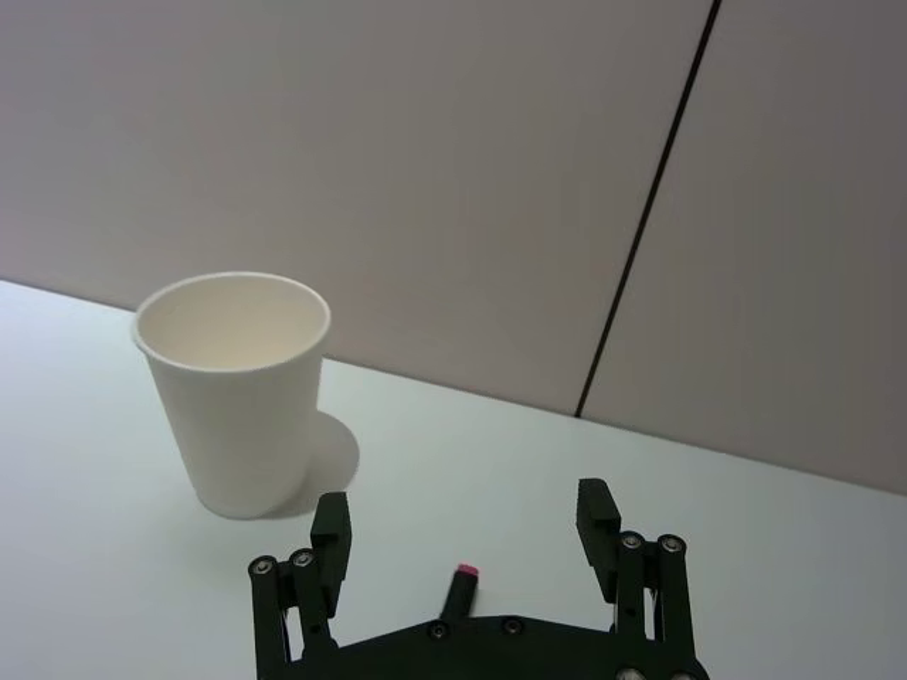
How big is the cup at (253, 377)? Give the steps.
Actual size ≈ 12.6 cm
Opposite edges: (211, 273), (297, 487)
Size in the image = √((297 - 211)² + (487 - 273)²) = 231 px
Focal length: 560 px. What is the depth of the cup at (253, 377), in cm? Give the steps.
Distance from the camera = focal length × actual size / size in the image = 560 × 12.6 / 231 = 30.5 cm
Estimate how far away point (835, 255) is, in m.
0.304
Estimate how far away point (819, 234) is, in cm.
29.9
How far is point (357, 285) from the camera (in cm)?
39.4
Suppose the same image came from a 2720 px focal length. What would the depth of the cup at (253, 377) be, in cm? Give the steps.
Distance from the camera = focal length × actual size / size in the image = 2720 × 12.6 / 231 = 148.4 cm
